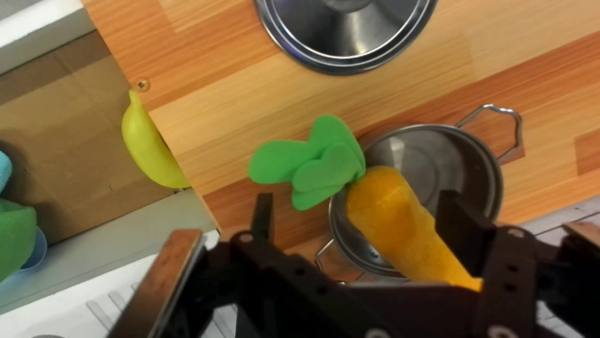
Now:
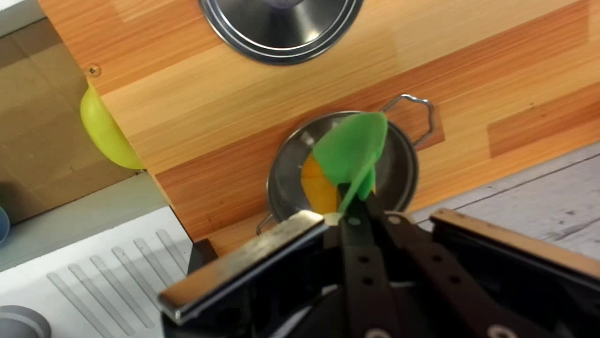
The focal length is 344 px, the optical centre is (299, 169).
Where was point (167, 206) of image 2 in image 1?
[214, 230]
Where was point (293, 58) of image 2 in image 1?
[356, 67]
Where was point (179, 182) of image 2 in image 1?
[228, 204]
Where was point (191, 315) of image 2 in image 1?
on the gripper
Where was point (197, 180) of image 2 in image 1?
[246, 201]
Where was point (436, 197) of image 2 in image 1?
[513, 220]
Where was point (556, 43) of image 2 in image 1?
out of view
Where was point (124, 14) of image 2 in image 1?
[177, 24]
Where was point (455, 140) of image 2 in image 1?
[537, 155]
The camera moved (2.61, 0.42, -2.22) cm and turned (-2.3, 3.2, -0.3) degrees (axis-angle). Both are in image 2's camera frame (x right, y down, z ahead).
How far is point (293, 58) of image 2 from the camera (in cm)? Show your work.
In image 1: (356, 67)
Lens distortion: small
With the camera's turn undone = (356, 67) rotated by (2.3, -3.2, 0.3) degrees = (338, 53)
Shift in x = 338 - 293 = 45 px
Pixels from centre = 338 - 299 = 39 px
Depth = (focal length · move right - pixels from centre · move ahead) / shift = (344 · 2.61 - 39 · (-2.22)) / 45 = (897.84 - (-86.58)) / 45 = 984.42 / 45 = 21.9 cm
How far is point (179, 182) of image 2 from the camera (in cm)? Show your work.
In image 1: (228, 204)
Lens distortion: small
With the camera's turn undone = (228, 204) rotated by (2.3, -3.2, 0.3) degrees = (208, 190)
Shift in x = 208 - 179 = 29 px
Pixels from centre = 208 - 299 = -91 px
Depth = (focal length · move right - pixels from centre · move ahead) / shift = (344 · 2.61 - (-91) · (-2.22)) / 29 = (897.84 - 202.02) / 29 = 695.82 / 29 = 24.0 cm
